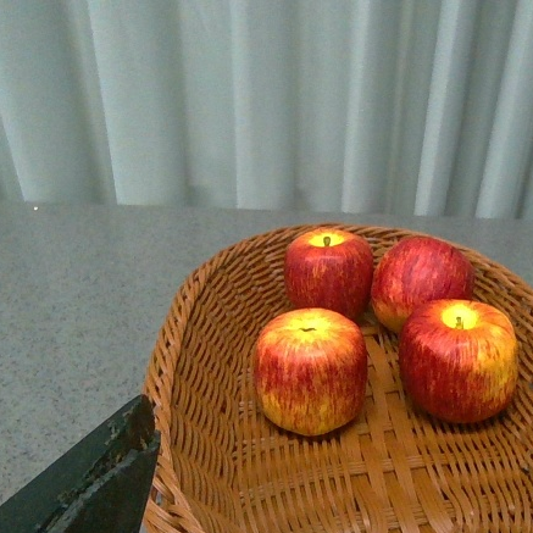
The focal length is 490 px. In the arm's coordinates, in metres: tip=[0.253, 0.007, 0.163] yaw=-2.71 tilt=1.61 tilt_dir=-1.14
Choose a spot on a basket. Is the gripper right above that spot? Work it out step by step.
Basket: pixel (177, 367)
Going straight down, the gripper lands: below the picture
Gap right in the picture ≈ -0.074 m
Gap up in the picture ≈ 0.131 m
Picture right, in the arm's axes = (cos(yaw), sin(yaw)) = (cos(-2.71), sin(-2.71)) = (-0.908, -0.418)
Picture up, in the arm's axes = (-sin(yaw), cos(yaw)) = (0.418, -0.908)
Move = gap right × picture right + gap up × picture up = -0.074 × (-0.908, -0.418) + 0.131 × (0.418, -0.908) = (0.122, -0.088) m
Target = tip + move = (0.253, 0.007) + (0.122, -0.088) = (0.375, -0.081) m
Distance to move = √(0.122² + (-0.088)²) = 0.150 m
Lined up (within 0.02 m)? 0.150 ≥ 0.02, so no
